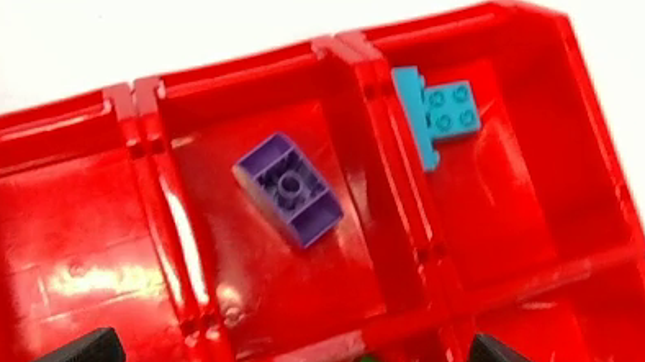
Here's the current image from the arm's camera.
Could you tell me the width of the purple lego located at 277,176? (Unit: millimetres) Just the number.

39

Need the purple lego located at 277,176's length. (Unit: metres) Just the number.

0.060

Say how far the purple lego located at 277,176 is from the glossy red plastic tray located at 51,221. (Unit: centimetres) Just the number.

13.6

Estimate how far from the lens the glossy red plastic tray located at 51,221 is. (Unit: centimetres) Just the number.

37.3

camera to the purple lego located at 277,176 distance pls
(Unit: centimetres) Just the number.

36.3

